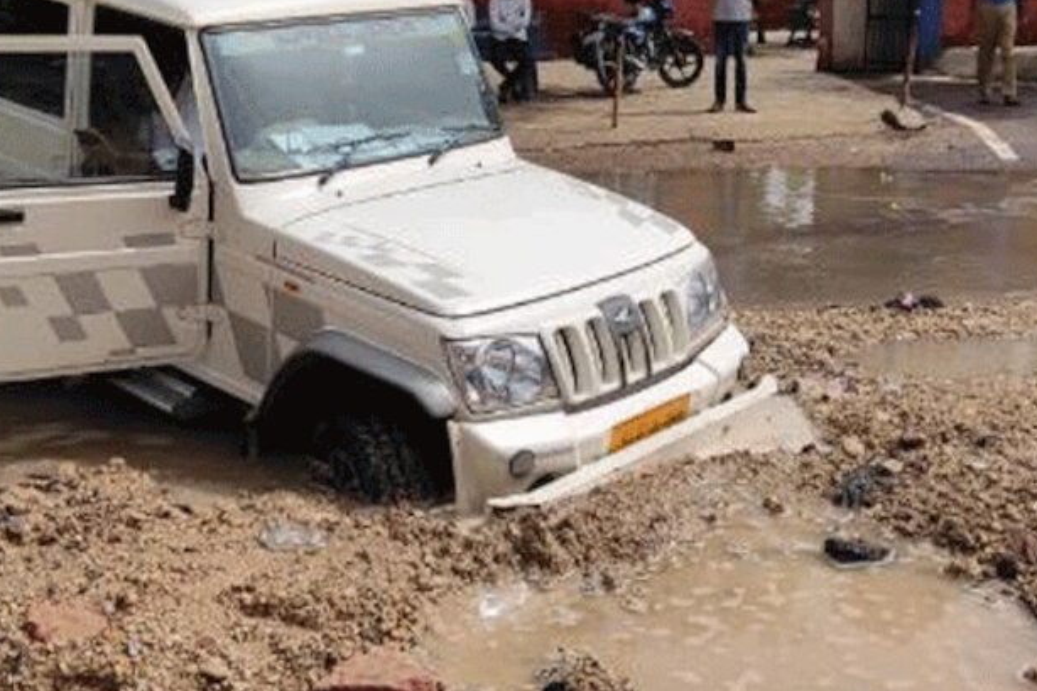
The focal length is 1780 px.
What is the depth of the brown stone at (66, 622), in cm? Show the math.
Edge pixels: (24, 624), (108, 620)
Physical size ~ 24.0 cm
Apparent size = sqrt((108 - 24)**2 + (624 - 620)**2) = 84 px
Distance from the camera = focal length * physical size / apparent size = 1780 * 24.0 / 84 = 508.6 cm
